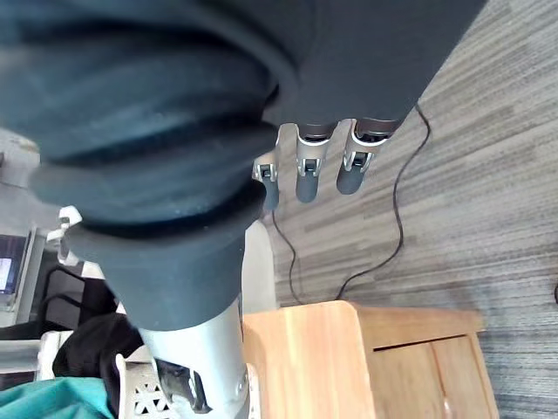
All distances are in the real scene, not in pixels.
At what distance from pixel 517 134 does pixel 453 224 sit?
20.7cm

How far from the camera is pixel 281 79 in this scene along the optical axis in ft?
0.192

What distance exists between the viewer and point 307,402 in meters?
0.241

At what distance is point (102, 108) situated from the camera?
0.135 ft

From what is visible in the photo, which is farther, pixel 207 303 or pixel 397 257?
pixel 397 257

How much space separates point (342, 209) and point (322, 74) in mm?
744

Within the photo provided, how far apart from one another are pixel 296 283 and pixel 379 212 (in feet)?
1.119

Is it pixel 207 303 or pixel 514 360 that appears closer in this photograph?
pixel 207 303

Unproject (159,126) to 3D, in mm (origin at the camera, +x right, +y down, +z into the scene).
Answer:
(-19, -16, 44)

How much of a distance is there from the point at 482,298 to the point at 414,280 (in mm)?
125

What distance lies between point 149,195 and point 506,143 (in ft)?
2.291

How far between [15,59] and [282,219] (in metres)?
0.922

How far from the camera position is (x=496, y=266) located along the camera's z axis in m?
0.503

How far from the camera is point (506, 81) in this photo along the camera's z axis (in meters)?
0.537

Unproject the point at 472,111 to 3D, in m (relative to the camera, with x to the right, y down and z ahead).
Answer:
(0.438, -0.239, 0.576)

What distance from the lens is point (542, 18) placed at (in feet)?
1.654

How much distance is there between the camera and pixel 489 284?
0.506 m

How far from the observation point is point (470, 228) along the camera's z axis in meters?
0.545

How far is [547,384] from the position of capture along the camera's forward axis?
1.383ft

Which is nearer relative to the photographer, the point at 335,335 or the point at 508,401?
the point at 335,335

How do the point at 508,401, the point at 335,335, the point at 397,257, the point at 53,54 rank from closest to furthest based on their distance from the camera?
the point at 53,54
the point at 335,335
the point at 508,401
the point at 397,257

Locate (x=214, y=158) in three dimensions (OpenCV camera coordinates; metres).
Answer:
(-0.011, -0.012, 0.050)

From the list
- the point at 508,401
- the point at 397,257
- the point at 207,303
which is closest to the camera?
the point at 207,303
